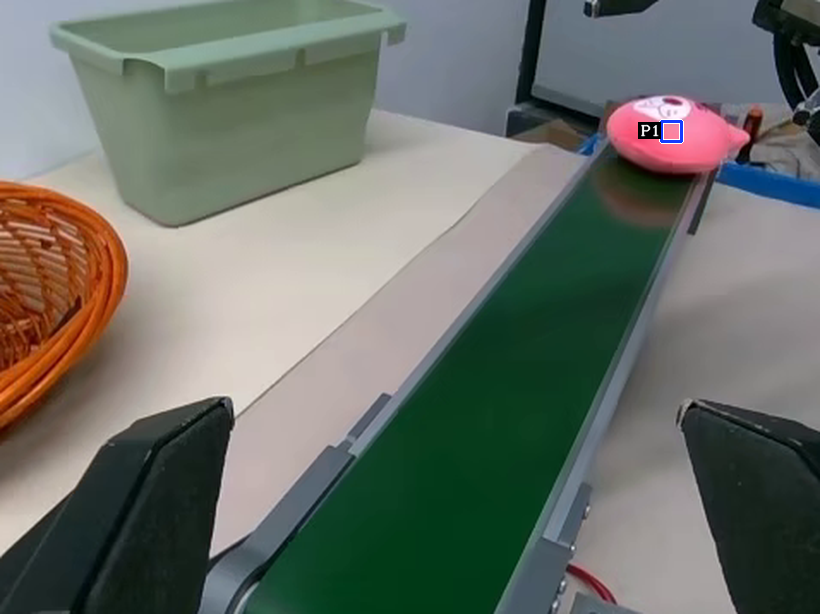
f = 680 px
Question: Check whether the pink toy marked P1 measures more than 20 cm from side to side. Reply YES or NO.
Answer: NO

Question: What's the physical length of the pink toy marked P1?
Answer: approx. 9.8 cm

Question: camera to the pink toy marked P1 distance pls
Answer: approx. 51.4 cm

